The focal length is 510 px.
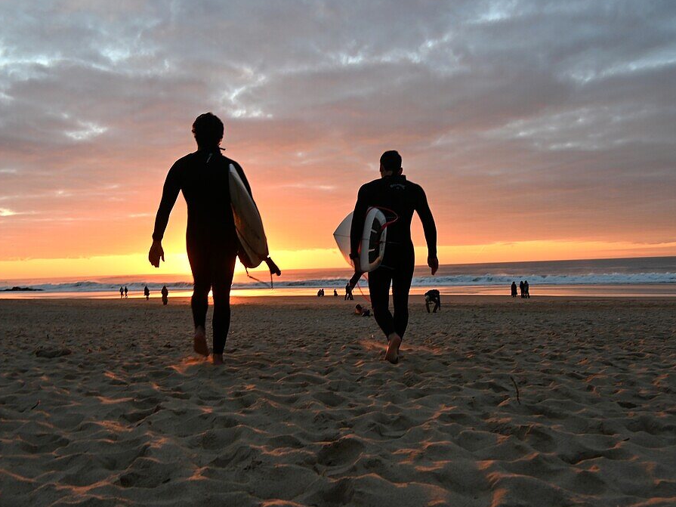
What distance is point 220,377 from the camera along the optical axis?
4112 millimetres

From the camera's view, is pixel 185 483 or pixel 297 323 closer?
pixel 185 483

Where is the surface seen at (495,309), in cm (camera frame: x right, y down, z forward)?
(513, 184, 1661)

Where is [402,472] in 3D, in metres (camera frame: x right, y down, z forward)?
(0.27, 0.93, 2.14)

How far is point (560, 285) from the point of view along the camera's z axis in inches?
1648

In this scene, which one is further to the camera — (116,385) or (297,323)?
(297,323)

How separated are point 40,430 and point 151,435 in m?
0.66

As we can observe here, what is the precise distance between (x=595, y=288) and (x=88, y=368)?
35.8m

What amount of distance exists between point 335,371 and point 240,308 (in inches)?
639

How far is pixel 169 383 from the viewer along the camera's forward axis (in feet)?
12.9

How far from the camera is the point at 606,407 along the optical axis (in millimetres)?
3160

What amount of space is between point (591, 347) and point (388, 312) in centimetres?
261

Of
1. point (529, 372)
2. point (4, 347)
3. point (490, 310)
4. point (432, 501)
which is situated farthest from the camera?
point (490, 310)

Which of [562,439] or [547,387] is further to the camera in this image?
[547,387]

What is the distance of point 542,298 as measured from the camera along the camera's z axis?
23707 millimetres

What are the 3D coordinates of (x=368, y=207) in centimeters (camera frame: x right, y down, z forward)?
(30, -45, 498)

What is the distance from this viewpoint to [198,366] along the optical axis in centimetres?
458

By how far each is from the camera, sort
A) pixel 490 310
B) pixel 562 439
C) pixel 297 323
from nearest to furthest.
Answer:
1. pixel 562 439
2. pixel 297 323
3. pixel 490 310

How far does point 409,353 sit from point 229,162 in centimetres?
269

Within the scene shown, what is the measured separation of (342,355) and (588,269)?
75.7 metres

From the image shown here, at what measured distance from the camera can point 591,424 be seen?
2795mm

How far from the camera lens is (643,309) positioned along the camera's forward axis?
1464 cm

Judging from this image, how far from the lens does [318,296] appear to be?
29850mm
